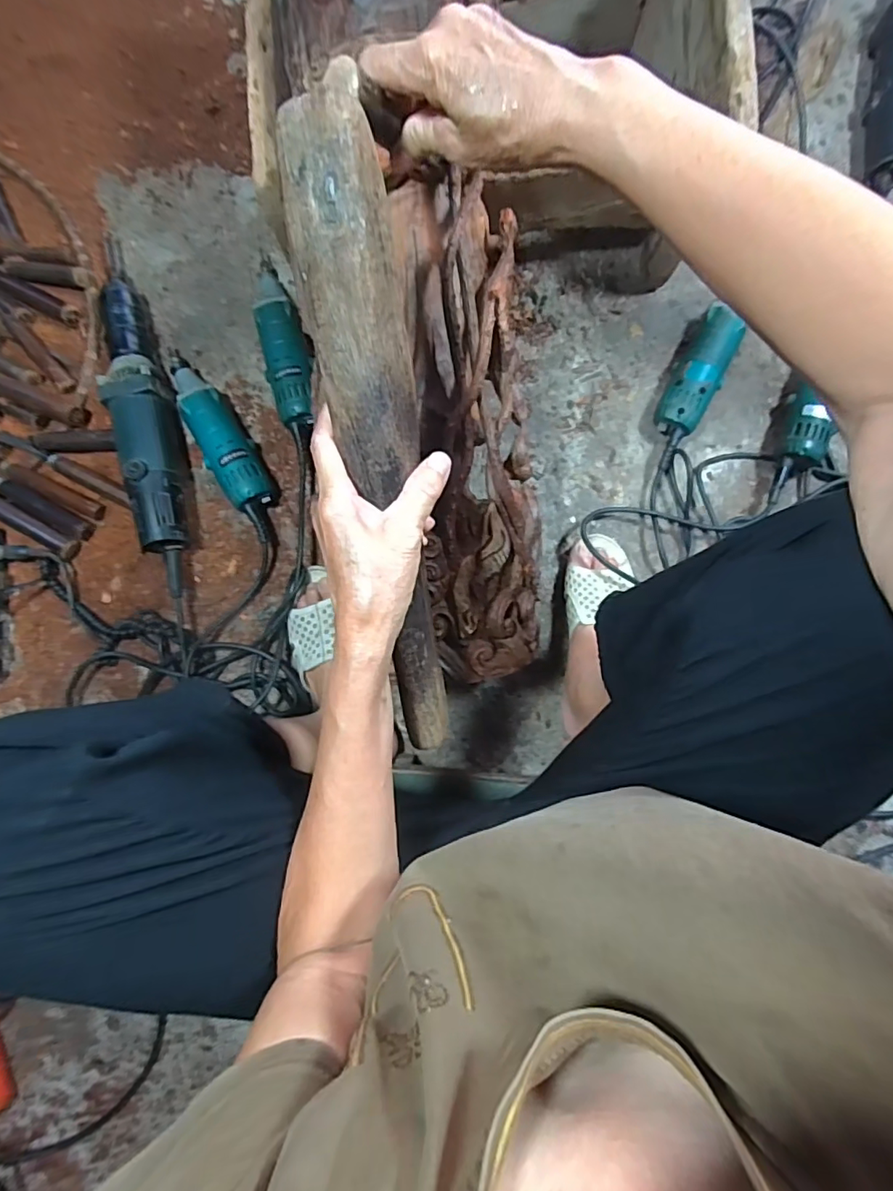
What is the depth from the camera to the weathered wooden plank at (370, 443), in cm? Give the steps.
Edges: (317, 86), (422, 749)
Actual size across the view: about 42.4 cm
Size in pixels = sqrt((422 - 317)^2 + (749 - 86)^2) = 671 px
Focal length: about 540 px
Depth = focal length * actual size / size in pixels = 540 * 42.4 / 671 = 34.1 cm
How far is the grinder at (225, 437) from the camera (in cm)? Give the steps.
Edges: (181, 361), (258, 507)
Actual size across the view: about 19.9 cm
Size in pixels = sqrt((258 - 181)^2 + (507 - 361)^2) = 165 px
Depth = focal length * actual size / size in pixels = 540 * 19.9 / 165 = 65.1 cm
